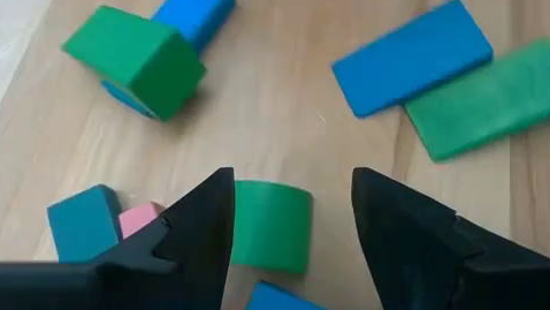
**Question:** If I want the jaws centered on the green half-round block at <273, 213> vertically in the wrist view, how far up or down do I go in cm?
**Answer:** 2 cm down.

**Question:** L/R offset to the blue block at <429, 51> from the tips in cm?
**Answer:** 6 cm to the right.

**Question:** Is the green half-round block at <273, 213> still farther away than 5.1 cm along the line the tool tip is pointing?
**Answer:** No.

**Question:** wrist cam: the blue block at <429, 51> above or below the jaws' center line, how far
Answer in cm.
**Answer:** 3 cm up.

